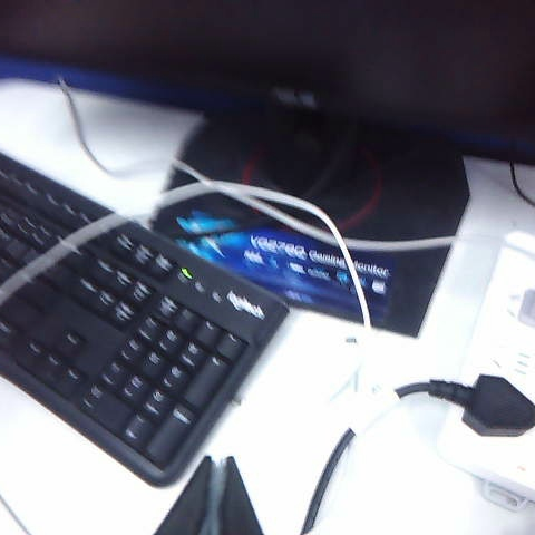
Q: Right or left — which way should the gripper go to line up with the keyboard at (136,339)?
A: left
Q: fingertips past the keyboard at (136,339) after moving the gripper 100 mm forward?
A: No
